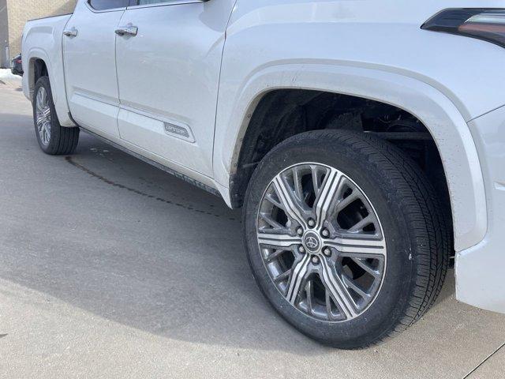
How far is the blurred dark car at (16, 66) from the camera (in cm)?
821.1
